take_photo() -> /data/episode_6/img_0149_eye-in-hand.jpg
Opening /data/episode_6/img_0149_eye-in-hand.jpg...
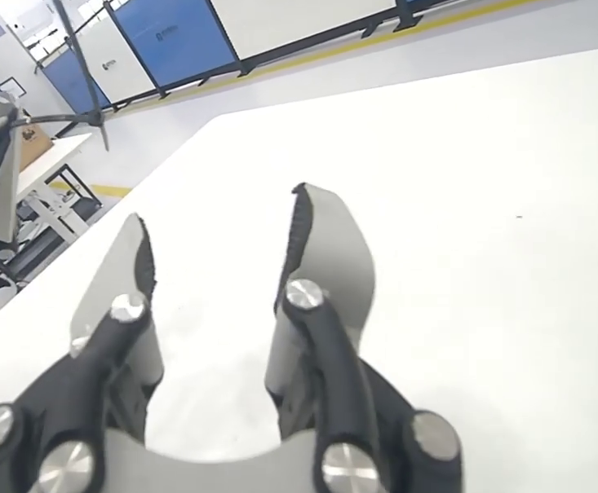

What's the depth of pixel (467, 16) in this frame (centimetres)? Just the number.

215.6

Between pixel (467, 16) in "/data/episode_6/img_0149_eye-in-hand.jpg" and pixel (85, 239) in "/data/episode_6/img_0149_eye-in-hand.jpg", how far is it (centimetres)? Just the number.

245.2

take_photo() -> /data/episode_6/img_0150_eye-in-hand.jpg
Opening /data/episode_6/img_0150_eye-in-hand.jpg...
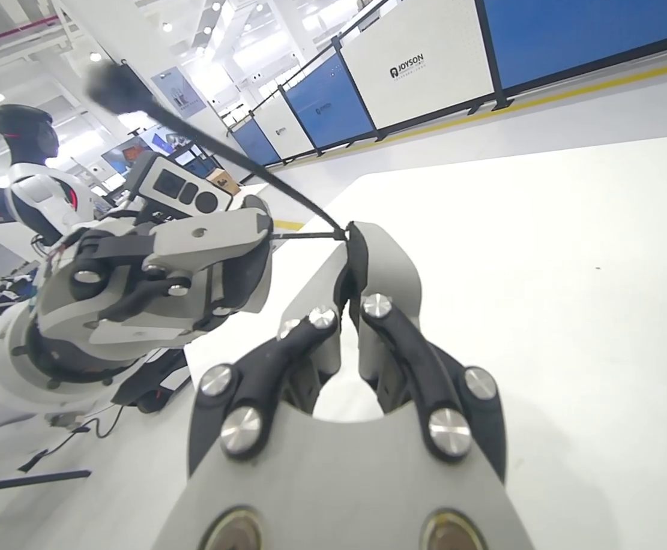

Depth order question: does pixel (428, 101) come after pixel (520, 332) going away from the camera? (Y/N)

Y

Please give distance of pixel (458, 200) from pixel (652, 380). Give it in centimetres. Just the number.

30.4

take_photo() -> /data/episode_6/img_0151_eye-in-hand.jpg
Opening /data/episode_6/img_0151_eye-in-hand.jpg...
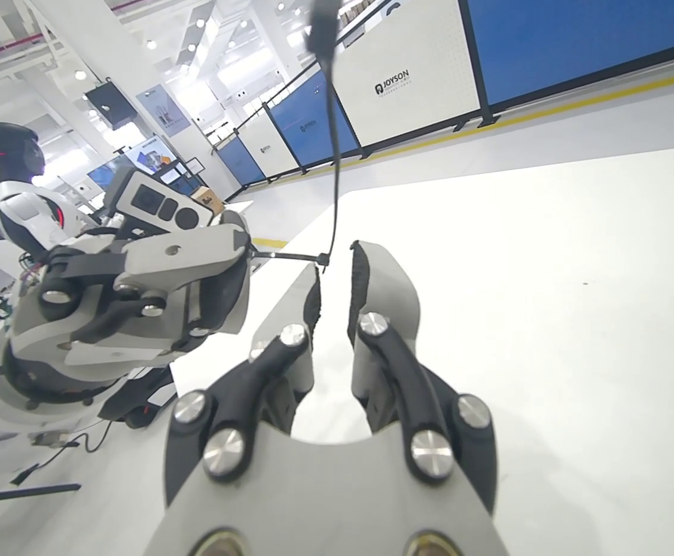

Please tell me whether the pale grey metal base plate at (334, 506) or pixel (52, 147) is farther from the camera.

pixel (52, 147)

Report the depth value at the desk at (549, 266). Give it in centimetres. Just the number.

25.9

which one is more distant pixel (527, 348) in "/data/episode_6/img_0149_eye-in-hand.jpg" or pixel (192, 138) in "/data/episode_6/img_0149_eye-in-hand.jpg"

pixel (192, 138) in "/data/episode_6/img_0149_eye-in-hand.jpg"

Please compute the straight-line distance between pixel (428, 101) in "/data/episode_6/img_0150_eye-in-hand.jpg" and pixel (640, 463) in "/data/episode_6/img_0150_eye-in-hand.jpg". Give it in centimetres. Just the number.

305.3

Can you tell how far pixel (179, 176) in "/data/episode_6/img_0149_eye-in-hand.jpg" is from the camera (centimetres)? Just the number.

56.2

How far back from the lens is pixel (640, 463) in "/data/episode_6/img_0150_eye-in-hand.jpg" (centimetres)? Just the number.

14.8

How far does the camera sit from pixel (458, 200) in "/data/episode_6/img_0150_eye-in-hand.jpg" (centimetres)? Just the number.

39.7

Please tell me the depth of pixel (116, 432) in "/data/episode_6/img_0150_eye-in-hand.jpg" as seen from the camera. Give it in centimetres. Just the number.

181.9

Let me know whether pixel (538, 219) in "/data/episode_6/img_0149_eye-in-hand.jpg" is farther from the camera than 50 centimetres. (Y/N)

N

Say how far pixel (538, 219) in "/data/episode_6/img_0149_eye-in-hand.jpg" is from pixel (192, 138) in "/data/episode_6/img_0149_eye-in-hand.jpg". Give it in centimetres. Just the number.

54.7

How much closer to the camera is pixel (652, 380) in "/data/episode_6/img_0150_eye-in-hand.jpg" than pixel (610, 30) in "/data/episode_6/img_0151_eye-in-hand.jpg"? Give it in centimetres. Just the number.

131.2

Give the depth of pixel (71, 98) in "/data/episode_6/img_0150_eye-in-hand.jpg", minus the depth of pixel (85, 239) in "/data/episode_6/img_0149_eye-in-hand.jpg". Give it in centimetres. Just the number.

370.5

